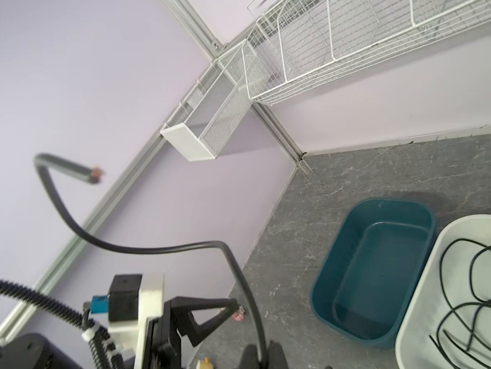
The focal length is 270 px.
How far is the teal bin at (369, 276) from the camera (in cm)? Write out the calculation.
Actual size ≈ 24.6 cm
Opposite edges: (346, 335), (397, 200)
Size in the image = √((397 - 346)² + (335 - 200)²) = 144 px
Distance from the camera = focal length × actual size / size in the image = 270 × 24.6 / 144 = 46.1 cm
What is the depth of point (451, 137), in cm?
56.8
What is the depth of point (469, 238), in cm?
40.6
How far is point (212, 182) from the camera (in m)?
0.78
